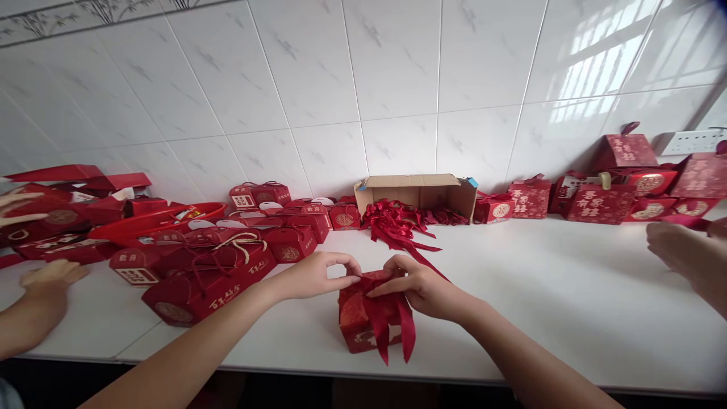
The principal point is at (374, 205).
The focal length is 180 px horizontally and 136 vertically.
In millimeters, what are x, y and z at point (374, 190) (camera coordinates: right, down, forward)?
(-1, -79, 730)

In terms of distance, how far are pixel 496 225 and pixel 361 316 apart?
21.33 inches

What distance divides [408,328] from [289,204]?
0.673 meters

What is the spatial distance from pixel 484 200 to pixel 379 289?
503mm

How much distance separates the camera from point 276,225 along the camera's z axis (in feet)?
1.766

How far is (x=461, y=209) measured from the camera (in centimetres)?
61.9

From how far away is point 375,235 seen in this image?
22.06 inches

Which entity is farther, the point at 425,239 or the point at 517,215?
the point at 517,215

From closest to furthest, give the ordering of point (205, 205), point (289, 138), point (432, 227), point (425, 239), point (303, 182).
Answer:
point (425, 239)
point (432, 227)
point (289, 138)
point (303, 182)
point (205, 205)

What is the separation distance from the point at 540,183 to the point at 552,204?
0.452 feet

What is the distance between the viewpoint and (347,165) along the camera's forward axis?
2.274 feet

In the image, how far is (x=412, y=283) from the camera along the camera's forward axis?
0.722 feet

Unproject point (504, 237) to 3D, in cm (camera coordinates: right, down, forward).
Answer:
(35.7, 11.9, 49.6)

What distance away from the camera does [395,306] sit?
223mm

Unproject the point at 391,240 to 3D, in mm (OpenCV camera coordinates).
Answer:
(47, 138, 520)

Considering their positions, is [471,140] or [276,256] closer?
[276,256]

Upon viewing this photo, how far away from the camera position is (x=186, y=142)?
69.6 cm

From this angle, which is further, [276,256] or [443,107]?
[443,107]

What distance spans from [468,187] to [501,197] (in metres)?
0.127

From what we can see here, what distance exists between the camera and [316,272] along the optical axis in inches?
9.12

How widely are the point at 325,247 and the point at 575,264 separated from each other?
1.344 m

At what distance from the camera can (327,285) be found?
22.7cm

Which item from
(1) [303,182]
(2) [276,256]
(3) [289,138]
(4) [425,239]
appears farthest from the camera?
(1) [303,182]
